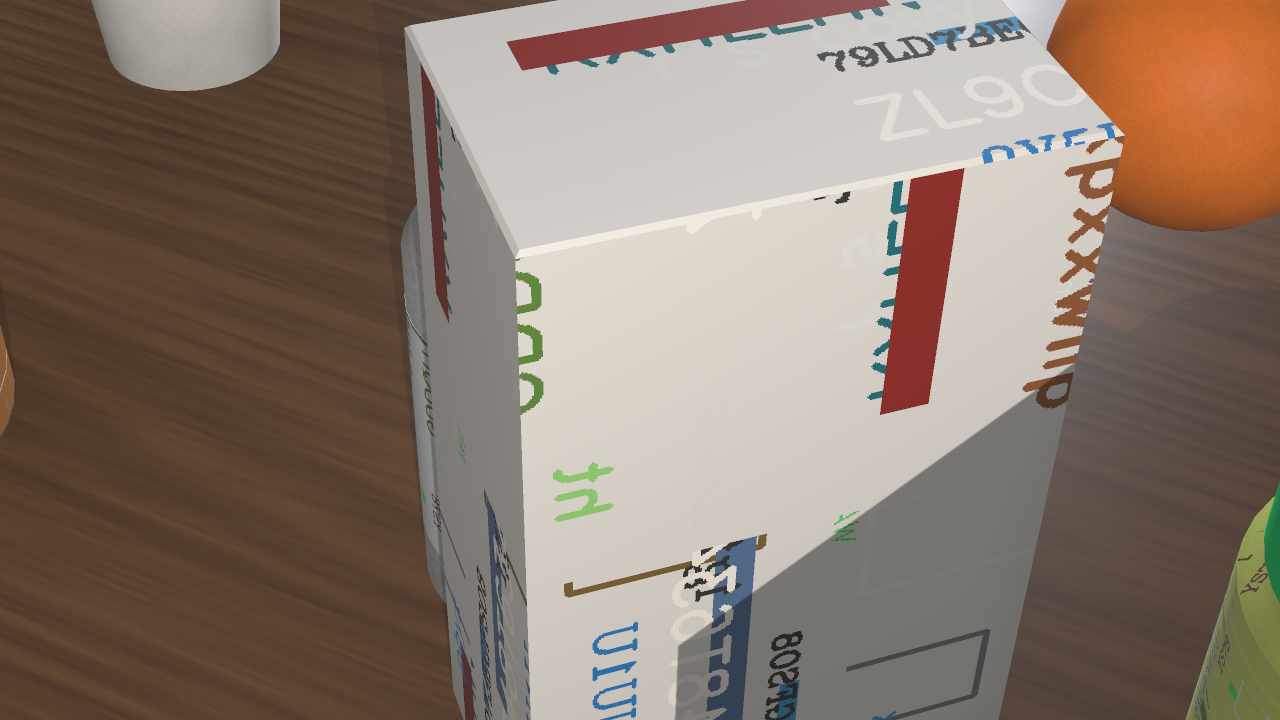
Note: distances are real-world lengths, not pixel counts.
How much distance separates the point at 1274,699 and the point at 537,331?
12.8 centimetres

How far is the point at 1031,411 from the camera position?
323mm

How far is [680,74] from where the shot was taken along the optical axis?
0.30 metres

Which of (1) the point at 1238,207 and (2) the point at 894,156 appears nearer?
(2) the point at 894,156

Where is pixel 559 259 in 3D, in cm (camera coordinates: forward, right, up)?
(26.8, -1.1, 1.4)

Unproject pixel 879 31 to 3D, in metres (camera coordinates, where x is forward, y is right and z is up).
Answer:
(0.308, 0.037, 0.051)

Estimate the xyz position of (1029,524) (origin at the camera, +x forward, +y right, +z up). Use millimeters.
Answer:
(343, 68, -29)

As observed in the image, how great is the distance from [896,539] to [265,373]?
0.688 ft

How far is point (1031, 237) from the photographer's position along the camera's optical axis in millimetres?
296

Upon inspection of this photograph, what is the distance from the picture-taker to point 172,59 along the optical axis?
57.4cm

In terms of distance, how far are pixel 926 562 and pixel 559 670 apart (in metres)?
0.07

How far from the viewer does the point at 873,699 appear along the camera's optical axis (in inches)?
14.21

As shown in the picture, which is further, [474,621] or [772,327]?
[474,621]

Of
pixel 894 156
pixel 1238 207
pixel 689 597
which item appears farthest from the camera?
pixel 1238 207

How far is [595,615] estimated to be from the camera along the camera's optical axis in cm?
31.9

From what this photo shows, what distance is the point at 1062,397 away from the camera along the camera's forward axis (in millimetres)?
323

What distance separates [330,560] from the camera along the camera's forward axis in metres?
0.44

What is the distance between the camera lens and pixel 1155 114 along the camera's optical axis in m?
0.49

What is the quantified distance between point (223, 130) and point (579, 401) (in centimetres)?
31.1

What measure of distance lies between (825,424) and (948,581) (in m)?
0.05

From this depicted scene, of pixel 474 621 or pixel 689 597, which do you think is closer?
pixel 689 597

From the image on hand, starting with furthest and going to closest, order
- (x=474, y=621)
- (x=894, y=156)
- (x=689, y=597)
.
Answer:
(x=474, y=621)
(x=689, y=597)
(x=894, y=156)

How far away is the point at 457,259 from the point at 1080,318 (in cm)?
9.9
